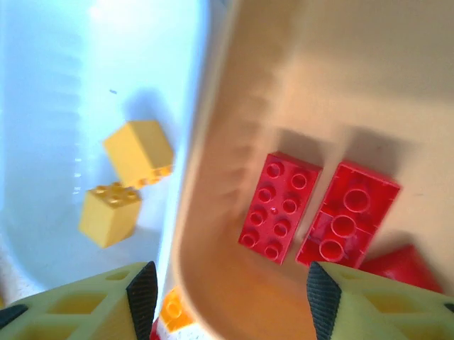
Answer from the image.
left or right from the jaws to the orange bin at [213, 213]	Left.
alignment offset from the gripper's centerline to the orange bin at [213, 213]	1.1 centimeters left, 2.5 centimeters down.
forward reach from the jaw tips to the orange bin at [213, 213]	7.3 centimeters.
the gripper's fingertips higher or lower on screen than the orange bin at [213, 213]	Lower.
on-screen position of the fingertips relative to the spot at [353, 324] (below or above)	Above.
